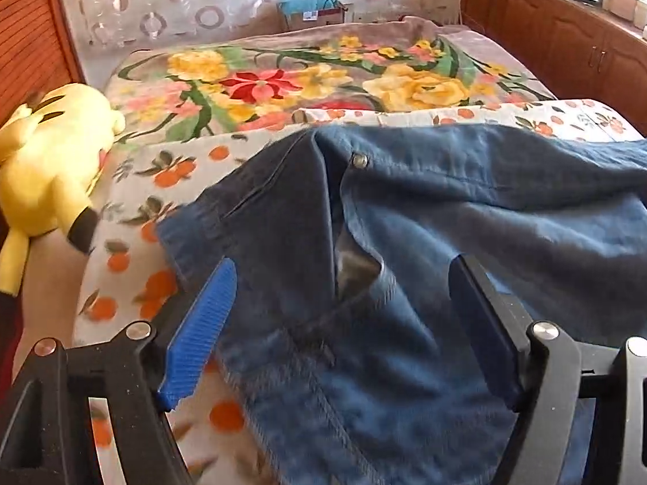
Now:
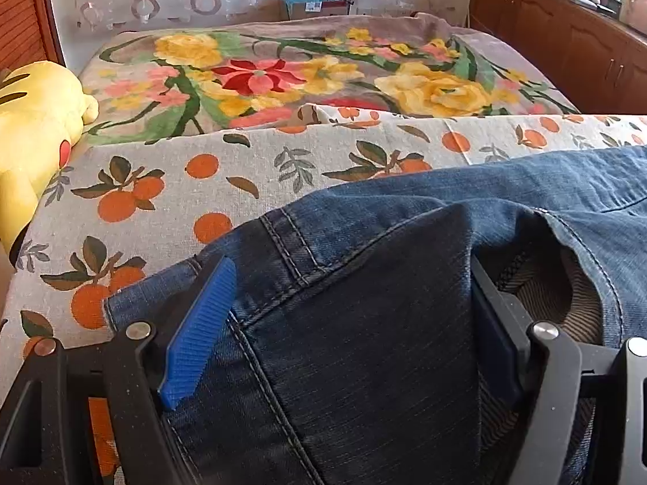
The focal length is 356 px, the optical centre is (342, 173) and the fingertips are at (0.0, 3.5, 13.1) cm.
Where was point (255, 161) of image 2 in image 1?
[250, 151]
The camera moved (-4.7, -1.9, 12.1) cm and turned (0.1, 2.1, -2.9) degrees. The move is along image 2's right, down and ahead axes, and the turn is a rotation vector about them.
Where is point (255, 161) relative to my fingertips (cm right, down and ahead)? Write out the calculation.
Match in image 1: (250, 151)
Lens distortion: too large to triangulate
Depth by eye ≈ 20.7 cm
Right of the camera = (x - centre x) · depth / focal length = (255 - 342) · 20.7 / 356 = -5.1 cm
Down from the camera = (y - centre y) · depth / focal length = (161 - 173) · 20.7 / 356 = -0.7 cm
From the fingertips = (right, down, depth) - fingertips = (-5.1, -0.7, 20.7) - (0.0, 3.5, 13.1) = (-5.1, -4.2, 7.6) cm
Between the fingers? no
